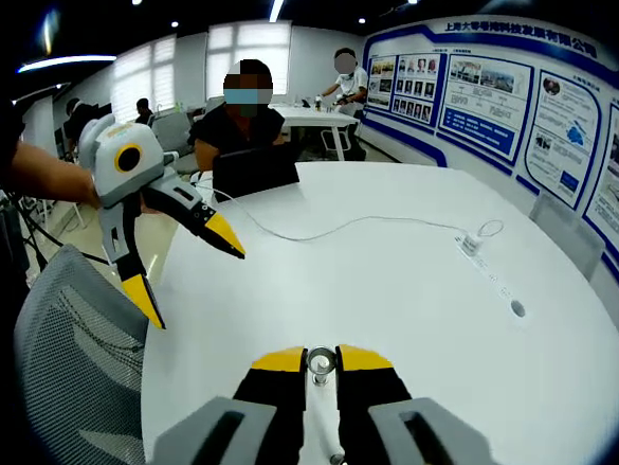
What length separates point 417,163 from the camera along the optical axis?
9.303 feet

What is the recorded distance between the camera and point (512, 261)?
36.4cm

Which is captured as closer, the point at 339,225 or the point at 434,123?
the point at 339,225

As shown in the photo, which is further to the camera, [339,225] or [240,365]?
[339,225]

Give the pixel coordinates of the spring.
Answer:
(320, 367)

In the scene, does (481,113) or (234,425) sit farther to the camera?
(481,113)

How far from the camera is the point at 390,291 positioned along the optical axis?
0.305 m

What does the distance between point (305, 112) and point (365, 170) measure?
1878 millimetres

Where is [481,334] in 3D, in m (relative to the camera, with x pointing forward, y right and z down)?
(0.230, 0.253, 0.148)

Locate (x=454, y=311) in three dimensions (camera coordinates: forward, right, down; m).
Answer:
(0.269, 0.217, 0.118)

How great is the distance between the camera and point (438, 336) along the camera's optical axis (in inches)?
9.40

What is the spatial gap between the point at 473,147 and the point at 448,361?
2480 mm

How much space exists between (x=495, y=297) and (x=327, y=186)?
0.476 m

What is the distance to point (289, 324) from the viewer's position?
0.852 ft

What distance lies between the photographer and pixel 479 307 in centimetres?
27.1

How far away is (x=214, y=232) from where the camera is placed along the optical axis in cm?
19.6

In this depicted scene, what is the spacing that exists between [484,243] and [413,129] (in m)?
2.966

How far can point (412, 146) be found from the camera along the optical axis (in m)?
2.858
